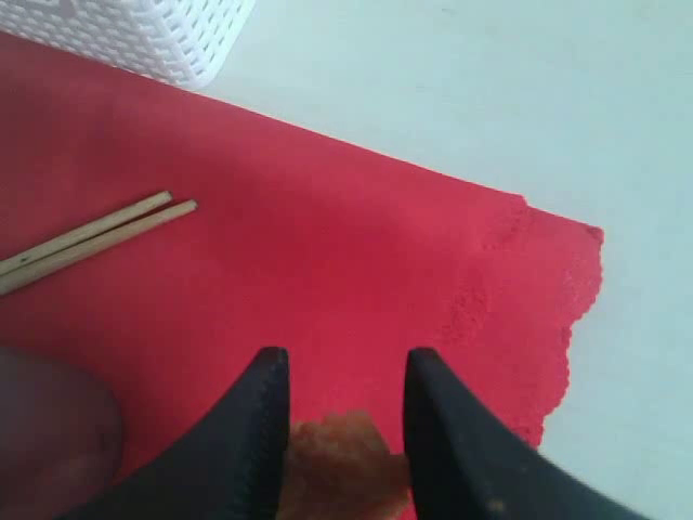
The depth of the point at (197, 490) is 66 mm.
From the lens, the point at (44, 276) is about 216 mm away.
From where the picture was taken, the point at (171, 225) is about 216 mm away.
